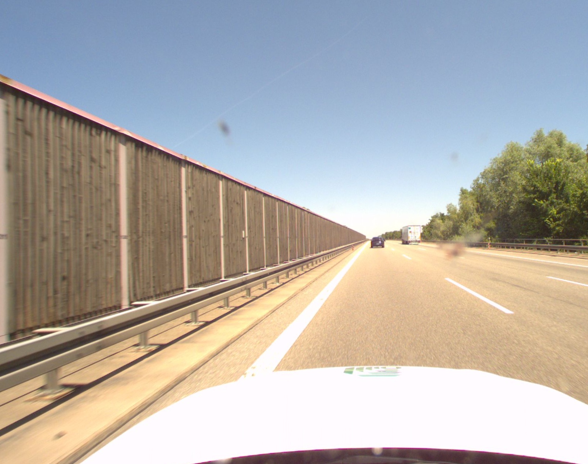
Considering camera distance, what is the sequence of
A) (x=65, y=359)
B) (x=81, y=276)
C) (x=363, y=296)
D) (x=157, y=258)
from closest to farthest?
(x=65, y=359)
(x=81, y=276)
(x=157, y=258)
(x=363, y=296)

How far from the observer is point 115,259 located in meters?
6.56

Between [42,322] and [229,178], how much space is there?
6.70 m

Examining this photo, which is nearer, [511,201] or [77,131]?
[77,131]

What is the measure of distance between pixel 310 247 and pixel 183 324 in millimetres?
18239

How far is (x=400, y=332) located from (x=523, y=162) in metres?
44.9

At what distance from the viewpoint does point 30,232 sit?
5198mm

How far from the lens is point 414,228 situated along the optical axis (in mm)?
69187

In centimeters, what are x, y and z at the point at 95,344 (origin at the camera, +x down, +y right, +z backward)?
(105, -179, -383)

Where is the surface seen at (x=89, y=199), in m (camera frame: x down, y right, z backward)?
(-0.49, -2.93, -6.09)

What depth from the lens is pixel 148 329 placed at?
181 inches

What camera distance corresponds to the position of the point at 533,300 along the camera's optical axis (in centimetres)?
740

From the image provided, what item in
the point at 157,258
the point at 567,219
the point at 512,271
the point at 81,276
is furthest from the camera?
the point at 567,219

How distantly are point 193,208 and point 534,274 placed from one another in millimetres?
12923

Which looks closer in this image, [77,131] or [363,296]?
[77,131]

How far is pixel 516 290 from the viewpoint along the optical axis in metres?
8.94

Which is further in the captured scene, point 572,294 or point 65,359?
point 572,294

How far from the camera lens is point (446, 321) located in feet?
19.4

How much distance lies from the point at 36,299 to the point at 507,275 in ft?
44.6

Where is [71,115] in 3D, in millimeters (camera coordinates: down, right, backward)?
(-1647, -3054, -5885)

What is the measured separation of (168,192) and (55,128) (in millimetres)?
2675

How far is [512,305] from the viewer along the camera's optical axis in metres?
6.99

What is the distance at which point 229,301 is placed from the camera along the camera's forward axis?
7886 mm
